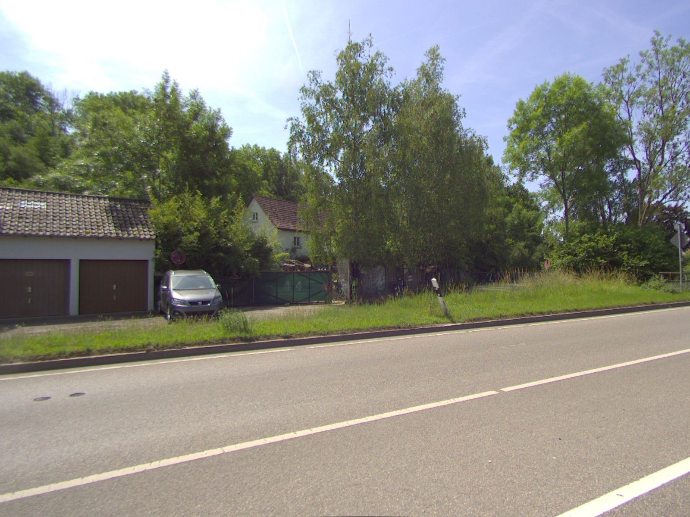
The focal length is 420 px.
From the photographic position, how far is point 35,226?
16.3m

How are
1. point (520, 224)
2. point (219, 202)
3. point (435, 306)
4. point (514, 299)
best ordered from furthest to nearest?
point (520, 224) → point (219, 202) → point (514, 299) → point (435, 306)

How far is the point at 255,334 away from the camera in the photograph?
784 cm

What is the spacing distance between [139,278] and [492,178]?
2067 centimetres

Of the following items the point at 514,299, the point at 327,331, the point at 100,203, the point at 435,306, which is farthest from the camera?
the point at 100,203

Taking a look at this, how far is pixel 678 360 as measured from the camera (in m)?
6.39

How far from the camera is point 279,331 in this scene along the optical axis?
8.14 meters

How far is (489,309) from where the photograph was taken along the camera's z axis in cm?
1105

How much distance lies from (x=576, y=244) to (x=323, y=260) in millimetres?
14186

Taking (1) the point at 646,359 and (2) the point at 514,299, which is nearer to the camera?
(1) the point at 646,359

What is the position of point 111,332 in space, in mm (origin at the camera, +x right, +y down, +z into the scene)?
(-3916, 1198, 7326)

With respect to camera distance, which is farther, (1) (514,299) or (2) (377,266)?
(2) (377,266)

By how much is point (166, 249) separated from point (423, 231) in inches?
484

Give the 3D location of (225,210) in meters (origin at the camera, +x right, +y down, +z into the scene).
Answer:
(-6.18, -2.40, 22.44)

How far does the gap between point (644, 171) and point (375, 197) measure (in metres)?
24.3

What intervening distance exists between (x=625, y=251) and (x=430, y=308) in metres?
17.5

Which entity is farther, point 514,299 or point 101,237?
point 101,237

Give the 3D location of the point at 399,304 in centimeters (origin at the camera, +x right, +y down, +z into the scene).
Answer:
(150, 122, 1149)

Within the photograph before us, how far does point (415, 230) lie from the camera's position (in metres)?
20.7

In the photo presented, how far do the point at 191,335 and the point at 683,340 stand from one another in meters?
9.18

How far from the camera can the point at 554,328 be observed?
9574mm

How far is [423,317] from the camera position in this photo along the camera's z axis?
391 inches

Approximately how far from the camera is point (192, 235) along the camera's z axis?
60.3ft
